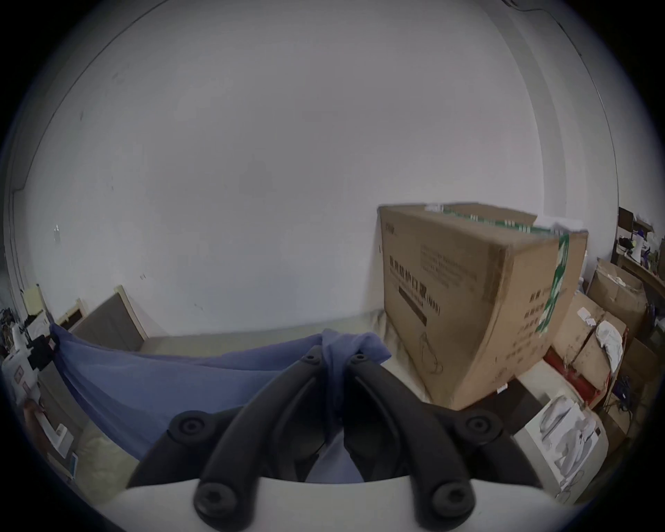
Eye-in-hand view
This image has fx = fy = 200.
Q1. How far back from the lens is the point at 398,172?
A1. about 0.724 m

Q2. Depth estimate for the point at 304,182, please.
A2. about 0.713 m

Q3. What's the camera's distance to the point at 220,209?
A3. about 0.707 m

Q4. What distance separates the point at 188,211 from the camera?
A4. about 0.686 m

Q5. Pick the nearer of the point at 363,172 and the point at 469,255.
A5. the point at 469,255

